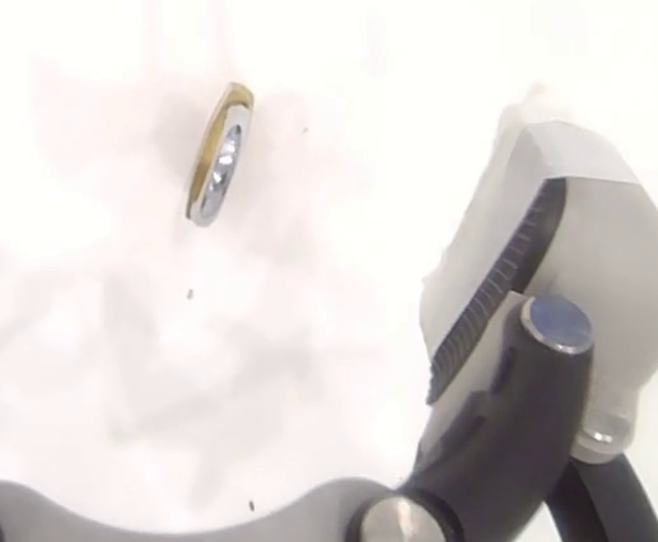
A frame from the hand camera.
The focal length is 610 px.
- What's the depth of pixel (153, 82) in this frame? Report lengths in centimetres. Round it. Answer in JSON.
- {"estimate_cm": 21}
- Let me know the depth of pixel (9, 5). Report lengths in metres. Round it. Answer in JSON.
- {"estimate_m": 0.19}
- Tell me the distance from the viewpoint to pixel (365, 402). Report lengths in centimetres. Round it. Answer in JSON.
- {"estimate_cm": 26}
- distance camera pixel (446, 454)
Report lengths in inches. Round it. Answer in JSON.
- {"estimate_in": 3}
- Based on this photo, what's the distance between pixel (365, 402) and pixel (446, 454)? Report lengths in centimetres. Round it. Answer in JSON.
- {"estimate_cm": 18}
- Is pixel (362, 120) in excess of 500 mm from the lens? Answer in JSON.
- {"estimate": false}
